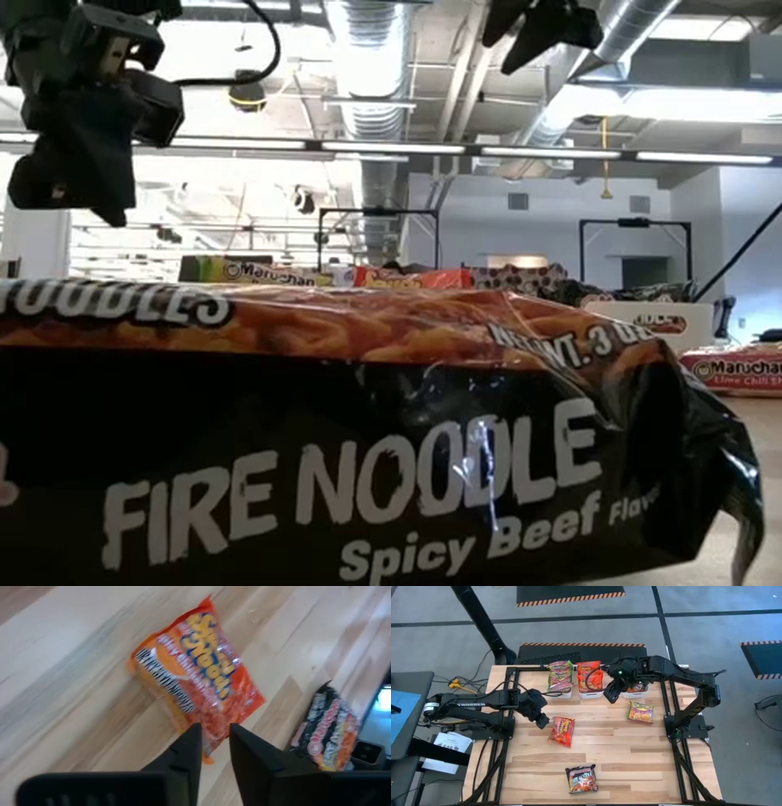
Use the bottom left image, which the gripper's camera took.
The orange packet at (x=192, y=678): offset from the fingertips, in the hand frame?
left 1.5 cm, up 1.0 cm and forward 8.4 cm
